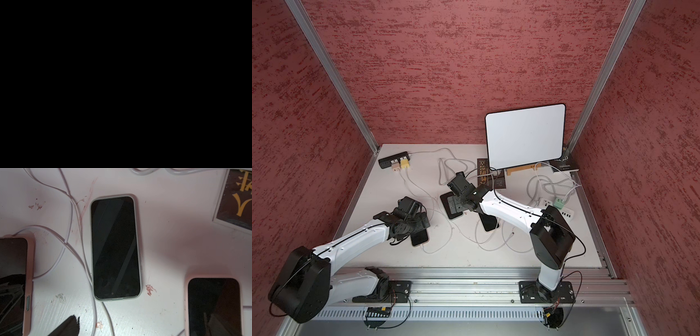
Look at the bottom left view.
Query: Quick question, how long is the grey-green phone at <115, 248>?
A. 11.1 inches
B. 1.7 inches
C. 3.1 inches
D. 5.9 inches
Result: D
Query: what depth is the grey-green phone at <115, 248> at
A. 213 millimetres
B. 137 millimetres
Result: A
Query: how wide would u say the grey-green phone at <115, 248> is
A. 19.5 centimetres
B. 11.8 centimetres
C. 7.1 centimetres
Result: C
